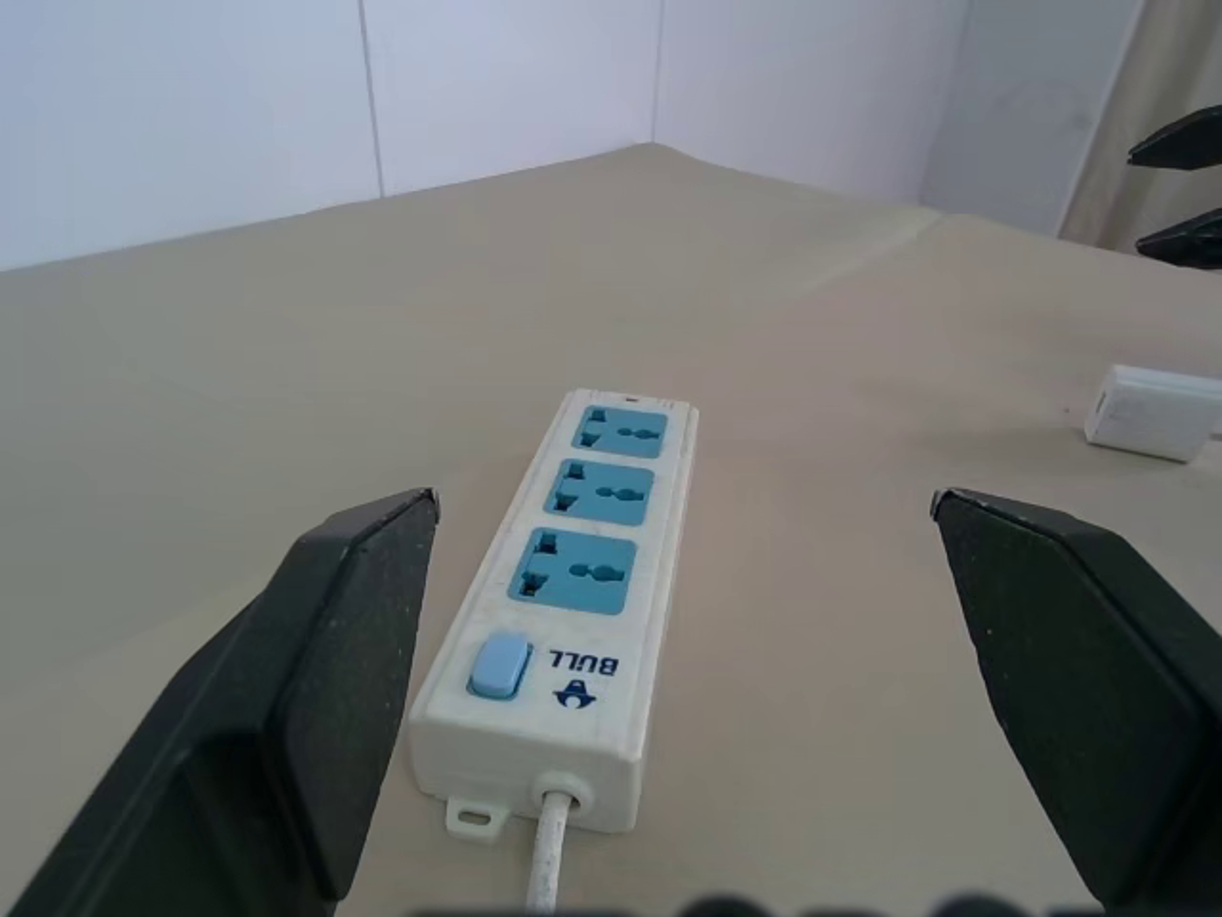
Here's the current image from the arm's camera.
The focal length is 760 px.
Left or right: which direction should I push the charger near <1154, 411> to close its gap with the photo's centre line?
left
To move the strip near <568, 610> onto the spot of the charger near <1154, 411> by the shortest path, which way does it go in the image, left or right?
right
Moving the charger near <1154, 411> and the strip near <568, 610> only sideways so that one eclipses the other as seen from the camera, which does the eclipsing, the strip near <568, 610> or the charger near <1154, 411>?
the strip
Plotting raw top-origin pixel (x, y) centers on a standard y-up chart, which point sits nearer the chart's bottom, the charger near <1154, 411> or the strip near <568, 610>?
the charger
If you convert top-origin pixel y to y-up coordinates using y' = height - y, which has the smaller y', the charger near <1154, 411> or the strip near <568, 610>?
the strip
